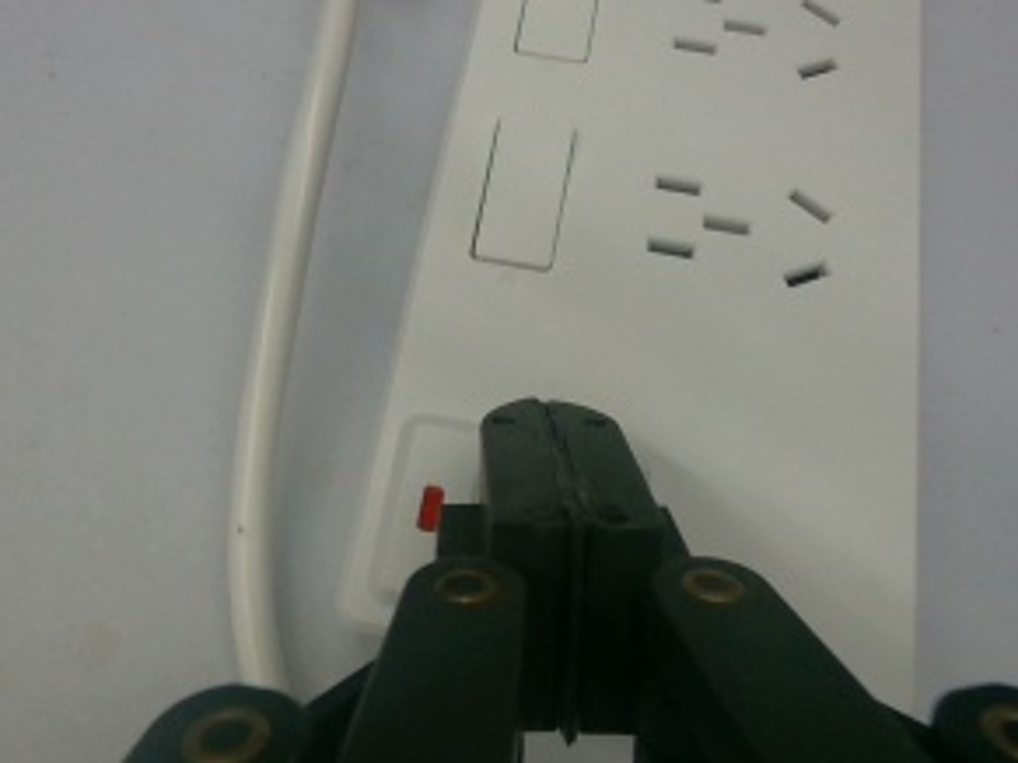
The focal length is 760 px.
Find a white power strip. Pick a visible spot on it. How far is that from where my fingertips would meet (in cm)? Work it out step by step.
Where the fingertips would meet: at (534, 477), depth ≈ 11.2 cm
White power strip: at (669, 271), depth ≈ 12.6 cm
Ahead = object depth − fingertip depth = 12.6 − 11.2 = 1.4 cm
Right of the fingertips ≈ 2.4 cm
Down from the fingertips ≈ -3.3 cm
Total distance = √(ahead² + right² + down²) = √(1.4² + 2.4² + (-3.3)²) = 4.3 cm
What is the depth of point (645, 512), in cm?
7.8
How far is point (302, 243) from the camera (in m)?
0.129
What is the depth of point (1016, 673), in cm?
13.2
